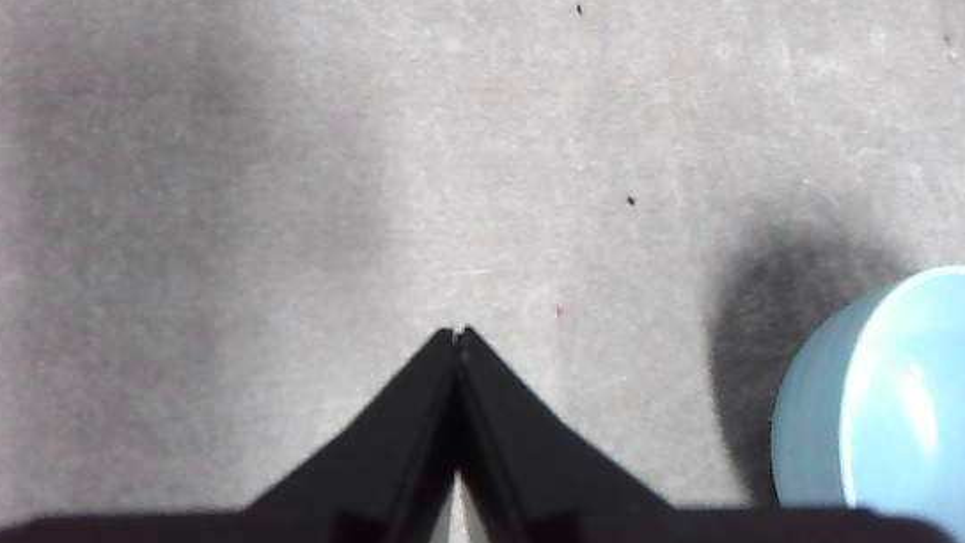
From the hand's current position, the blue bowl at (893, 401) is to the right.
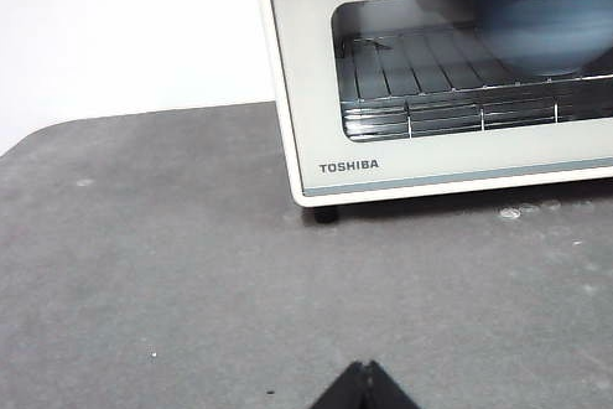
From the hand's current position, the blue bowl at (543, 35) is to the right.
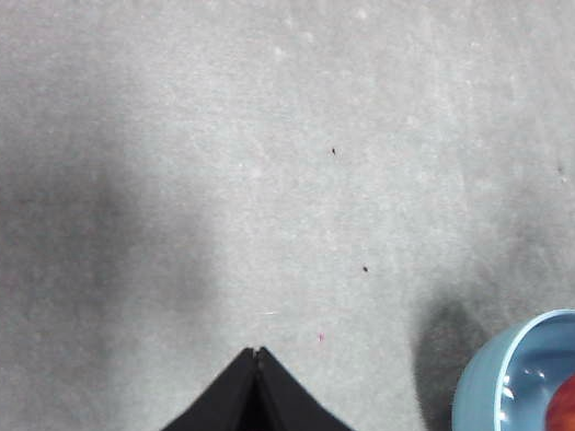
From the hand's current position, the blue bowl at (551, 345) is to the right.
